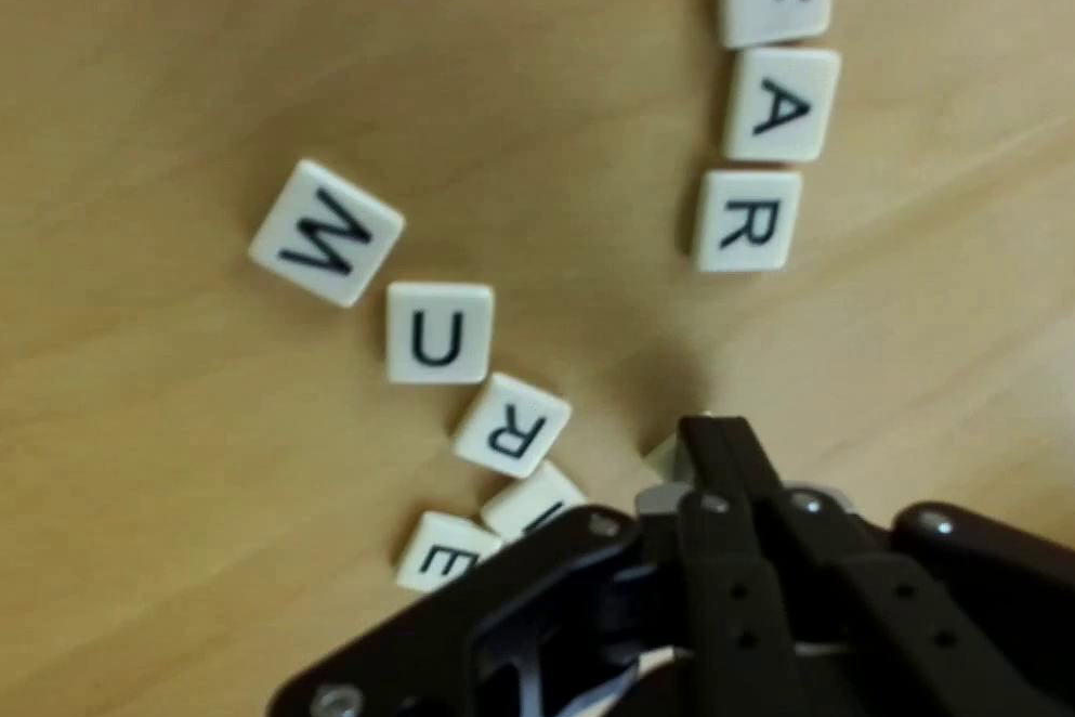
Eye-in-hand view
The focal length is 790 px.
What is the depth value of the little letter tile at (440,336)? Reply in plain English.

From the viewpoint of this photo, the little letter tile at (440,336) is 0.141 meters away.

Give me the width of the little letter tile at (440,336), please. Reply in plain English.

To fit around the little letter tile at (440,336), the fingers should spread 0.018 meters.

